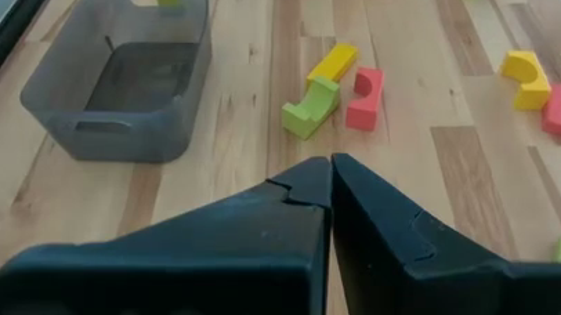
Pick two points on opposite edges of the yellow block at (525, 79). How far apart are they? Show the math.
Real span ≈ 6.8 cm
Edge pixels: (514, 51), (537, 108)
Apparent span = √((537 − 514)² + (108 − 51)²) = 61 px
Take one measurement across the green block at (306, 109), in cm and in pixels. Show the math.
Real span ≈ 6.6 cm
Edge pixels: (289, 129), (331, 82)
Apparent span = √((331 − 289)² + (129 − 82)²) = 63 px
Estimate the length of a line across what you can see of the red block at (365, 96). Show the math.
Real span ≈ 6.3 cm
Edge pixels: (359, 129), (370, 69)
Apparent span = √((370 − 359)² + (129 − 69)²) = 61 px
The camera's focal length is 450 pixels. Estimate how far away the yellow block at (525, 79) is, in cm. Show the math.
Distance from the camera = focal length × real span ÷ apparent span = 450 × 6.8 ÷ 61 = 50.2 cm
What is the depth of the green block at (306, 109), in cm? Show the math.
Distance from the camera = focal length × real span ÷ apparent span = 450 × 6.6 ÷ 63 = 47.1 cm
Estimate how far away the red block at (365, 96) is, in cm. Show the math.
Distance from the camera = focal length × real span ÷ apparent span = 450 × 6.3 ÷ 61 = 46.5 cm
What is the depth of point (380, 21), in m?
0.57
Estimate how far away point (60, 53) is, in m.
0.44
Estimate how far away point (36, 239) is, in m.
0.37
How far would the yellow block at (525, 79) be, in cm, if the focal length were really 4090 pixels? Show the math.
Distance from the camera = focal length × real span ÷ apparent span = 4090 × 6.8 ÷ 61 = 455.9 cm
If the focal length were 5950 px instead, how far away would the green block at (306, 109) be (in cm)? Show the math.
Distance from the camera = focal length × real span ÷ apparent span = 5950 × 6.6 ÷ 63 = 623.3 cm
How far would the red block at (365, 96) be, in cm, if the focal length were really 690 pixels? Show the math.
Distance from the camera = focal length × real span ÷ apparent span = 690 × 6.3 ÷ 61 = 71.3 cm
